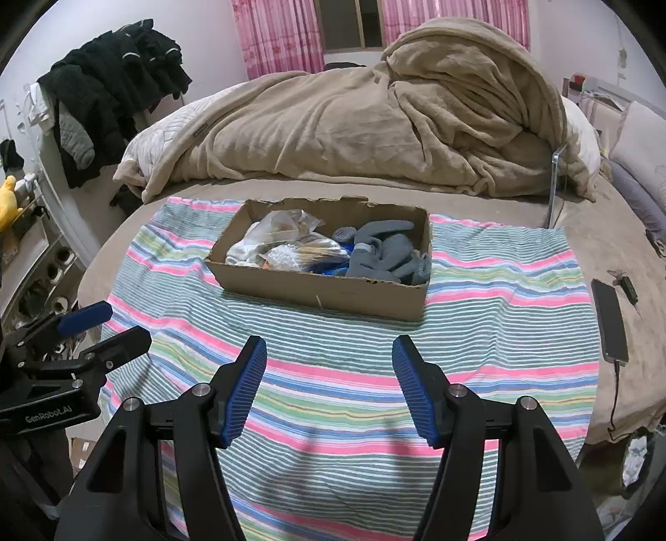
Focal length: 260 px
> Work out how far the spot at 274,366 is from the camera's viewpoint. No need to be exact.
26cm
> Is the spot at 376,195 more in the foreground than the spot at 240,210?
nope
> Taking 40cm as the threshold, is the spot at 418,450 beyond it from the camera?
nope
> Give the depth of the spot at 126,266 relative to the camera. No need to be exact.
37cm
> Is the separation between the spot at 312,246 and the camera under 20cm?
nope
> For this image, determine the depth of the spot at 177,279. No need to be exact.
37cm
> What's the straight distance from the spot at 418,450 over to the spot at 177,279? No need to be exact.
41cm
